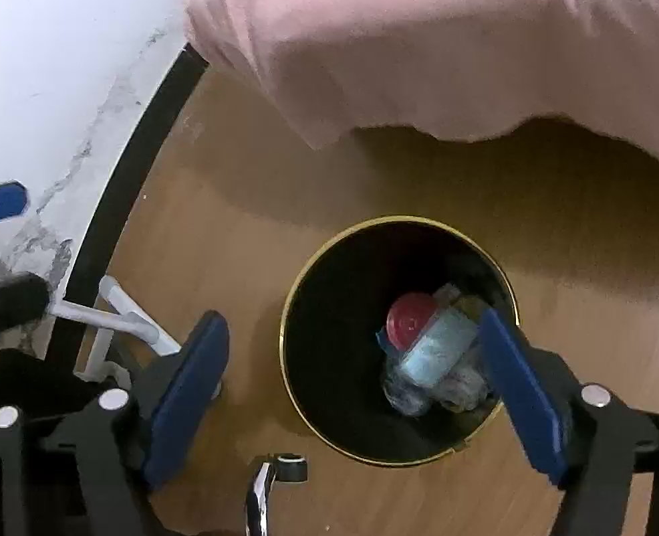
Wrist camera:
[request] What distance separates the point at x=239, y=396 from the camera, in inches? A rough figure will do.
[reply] 29 in.
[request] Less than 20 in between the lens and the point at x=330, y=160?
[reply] No.
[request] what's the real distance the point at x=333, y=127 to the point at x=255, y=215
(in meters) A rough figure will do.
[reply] 0.37 m.
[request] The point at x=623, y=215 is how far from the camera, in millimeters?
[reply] 480 mm.
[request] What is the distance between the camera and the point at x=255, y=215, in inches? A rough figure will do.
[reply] 32 in.
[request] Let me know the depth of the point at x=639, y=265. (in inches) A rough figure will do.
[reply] 18 in.
